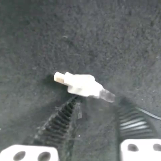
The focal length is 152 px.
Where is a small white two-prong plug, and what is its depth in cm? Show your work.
Pixel: (81, 85)
Edge pixels: (82, 95), (87, 74)
Size in pixels = sqrt((87 - 82)^2 + (95 - 74)^2) = 22 px
Real size: about 1.6 cm
Depth = focal length * real size / size in pixels = 152 * 1.6 / 22 = 11.1 cm
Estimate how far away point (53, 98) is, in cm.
11.8
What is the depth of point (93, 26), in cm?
11.1
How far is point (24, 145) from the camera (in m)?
0.076
